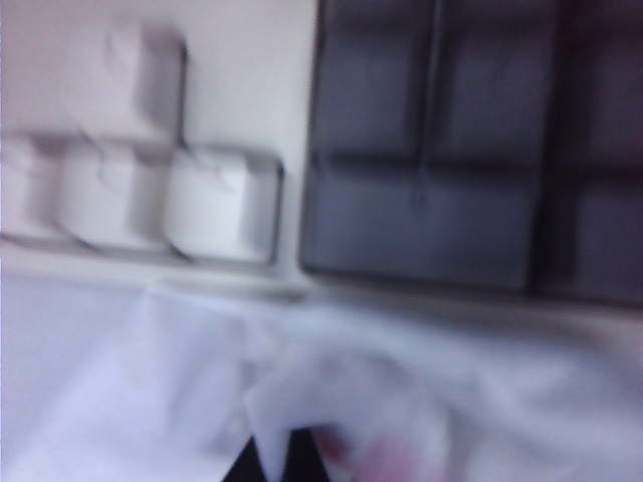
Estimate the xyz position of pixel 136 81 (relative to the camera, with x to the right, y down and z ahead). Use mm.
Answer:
(-34, -28, 82)

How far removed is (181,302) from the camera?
4.46 inches

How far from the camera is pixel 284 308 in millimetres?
106

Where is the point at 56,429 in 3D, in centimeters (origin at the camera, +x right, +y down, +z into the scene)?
(-7.1, 5.0, 11.9)

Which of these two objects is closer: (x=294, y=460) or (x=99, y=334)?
(x=294, y=460)

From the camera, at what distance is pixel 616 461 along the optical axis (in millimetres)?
98

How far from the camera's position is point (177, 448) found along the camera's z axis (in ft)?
0.353

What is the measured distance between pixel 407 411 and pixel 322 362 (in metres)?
0.022

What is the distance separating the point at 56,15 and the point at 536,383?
0.121 meters

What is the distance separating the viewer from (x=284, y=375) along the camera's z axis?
0.335 ft

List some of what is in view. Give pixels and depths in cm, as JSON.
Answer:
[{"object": "wet wipes", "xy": [382, 402], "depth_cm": 10.0}]

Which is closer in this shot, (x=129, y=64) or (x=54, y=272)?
(x=129, y=64)

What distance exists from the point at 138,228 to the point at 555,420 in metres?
0.095

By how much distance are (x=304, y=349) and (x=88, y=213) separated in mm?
52

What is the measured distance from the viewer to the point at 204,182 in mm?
83

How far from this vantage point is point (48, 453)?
119mm

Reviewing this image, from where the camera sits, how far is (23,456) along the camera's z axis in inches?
4.76
